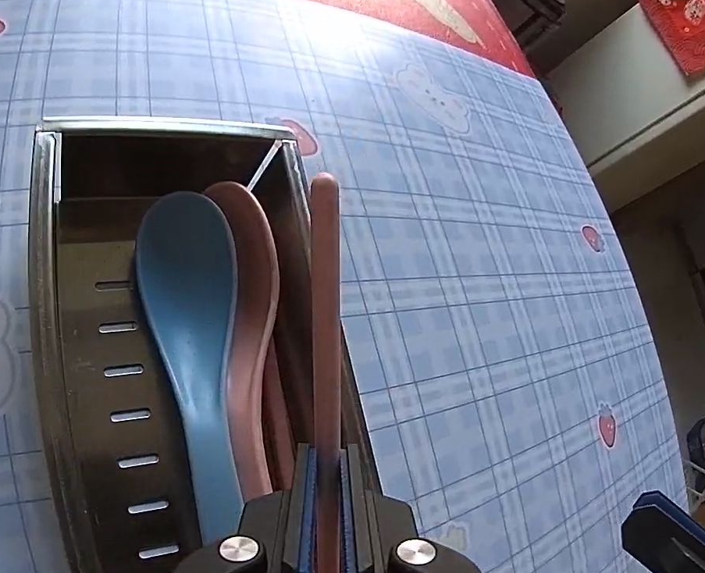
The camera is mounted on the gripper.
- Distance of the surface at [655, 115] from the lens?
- 128.6 cm
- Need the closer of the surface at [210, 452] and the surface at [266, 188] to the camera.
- the surface at [210, 452]
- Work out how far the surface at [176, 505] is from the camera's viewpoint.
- 14.2 cm
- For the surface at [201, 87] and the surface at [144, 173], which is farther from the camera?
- the surface at [201, 87]
